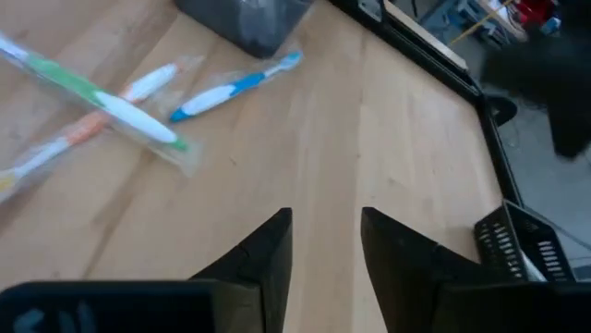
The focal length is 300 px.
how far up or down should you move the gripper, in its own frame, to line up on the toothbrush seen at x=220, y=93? 24mm up
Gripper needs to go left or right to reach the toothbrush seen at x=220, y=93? left
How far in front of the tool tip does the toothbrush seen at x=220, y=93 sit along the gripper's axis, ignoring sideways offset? about 180mm
